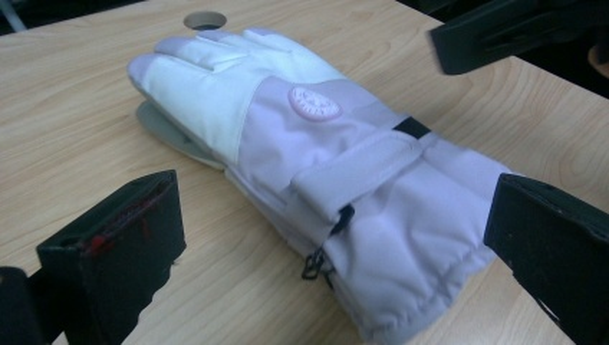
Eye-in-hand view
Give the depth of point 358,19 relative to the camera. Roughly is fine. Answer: roughly 40 centimetres
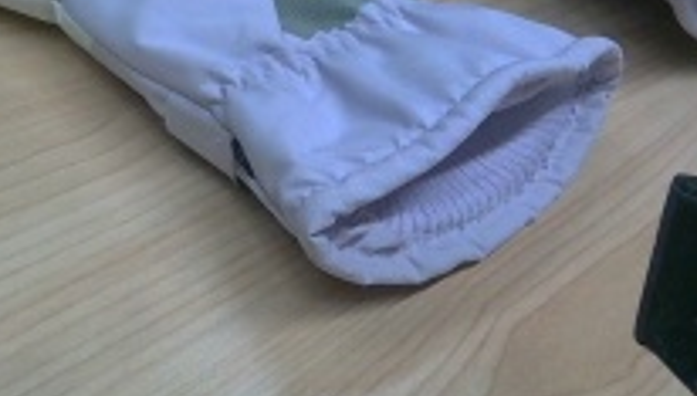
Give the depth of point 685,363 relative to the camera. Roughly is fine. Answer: roughly 9 centimetres
